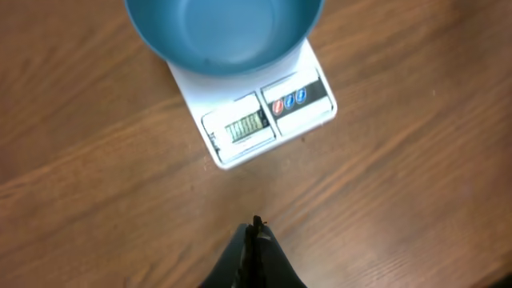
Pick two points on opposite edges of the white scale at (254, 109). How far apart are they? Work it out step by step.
Real size: about 15.2 cm
Opposite edges: (194, 118), (318, 61)
Apparent size = sqrt((318 - 194)^2 + (118 - 61)^2) = 136 px
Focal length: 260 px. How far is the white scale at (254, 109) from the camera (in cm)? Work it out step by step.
Depth = focal length * real size / apparent size = 260 * 15.2 / 136 = 29.1 cm
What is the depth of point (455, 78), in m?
0.314
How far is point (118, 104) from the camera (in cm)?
30.5
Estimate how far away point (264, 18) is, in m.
0.275
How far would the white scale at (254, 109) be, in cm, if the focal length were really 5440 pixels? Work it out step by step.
Depth = focal length * real size / apparent size = 5440 * 15.2 / 136 = 608.0 cm
